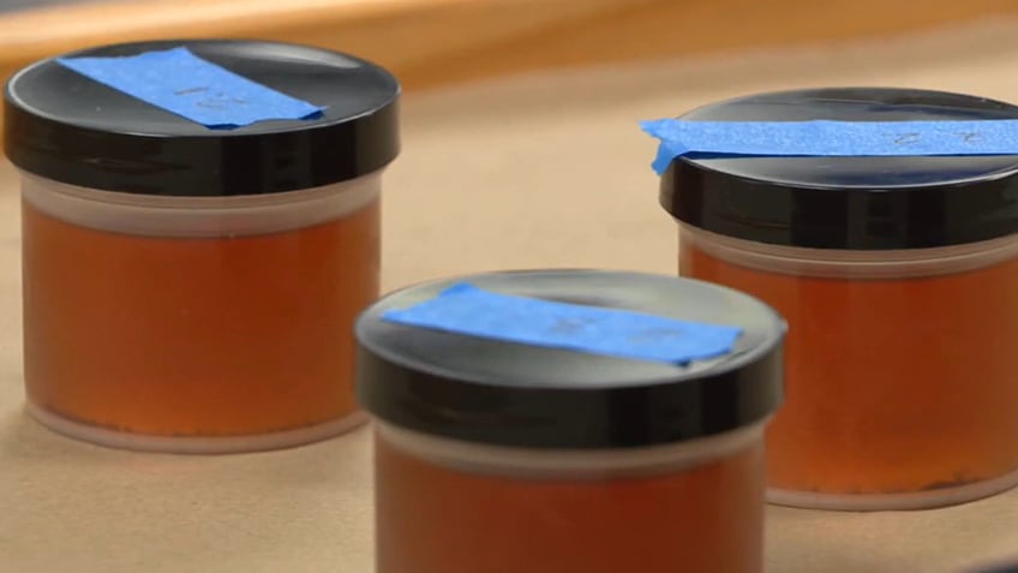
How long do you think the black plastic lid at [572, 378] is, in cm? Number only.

7.9

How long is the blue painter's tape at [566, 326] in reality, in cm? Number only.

6.8

